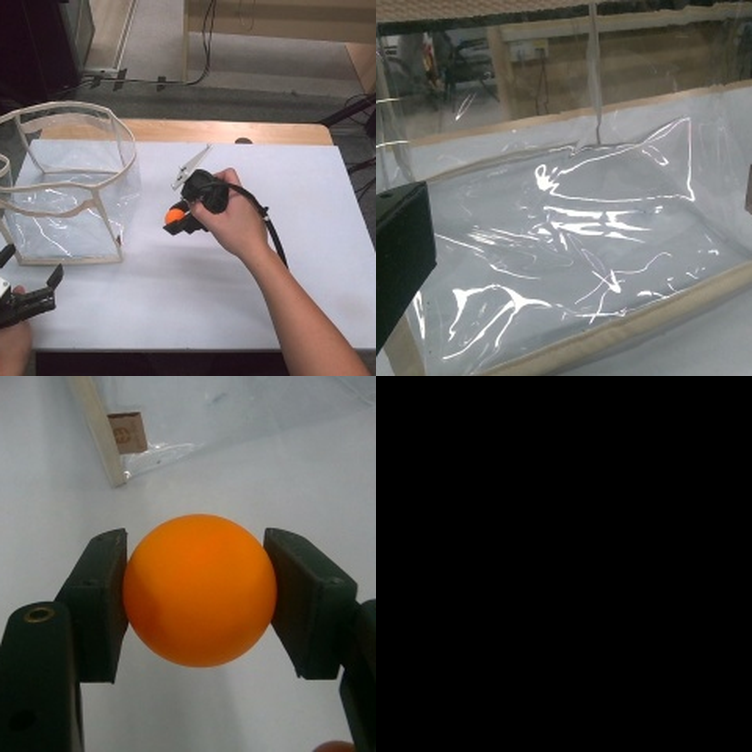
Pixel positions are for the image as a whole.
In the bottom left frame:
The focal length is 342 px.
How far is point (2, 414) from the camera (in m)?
0.266
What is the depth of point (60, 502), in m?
0.237
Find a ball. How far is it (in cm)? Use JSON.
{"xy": [199, 602], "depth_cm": 8.5}
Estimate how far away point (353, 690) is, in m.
0.072
